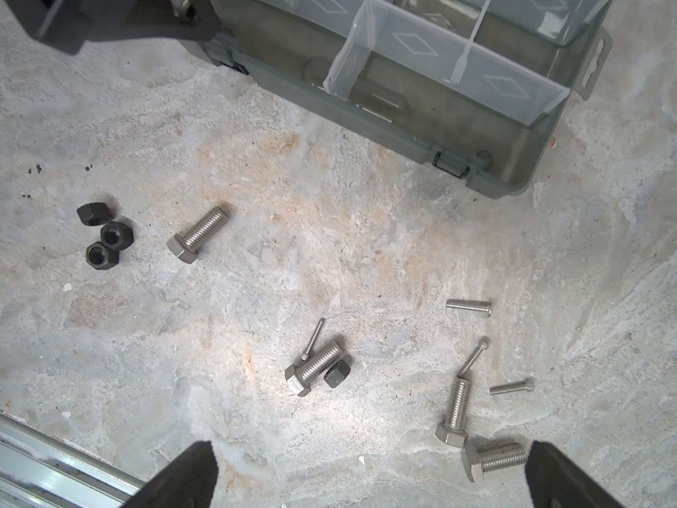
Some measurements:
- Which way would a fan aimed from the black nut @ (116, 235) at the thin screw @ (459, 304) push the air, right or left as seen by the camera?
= right
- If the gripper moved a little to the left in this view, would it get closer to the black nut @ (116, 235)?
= yes
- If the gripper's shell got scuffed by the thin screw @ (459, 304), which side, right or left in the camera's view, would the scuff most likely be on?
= right
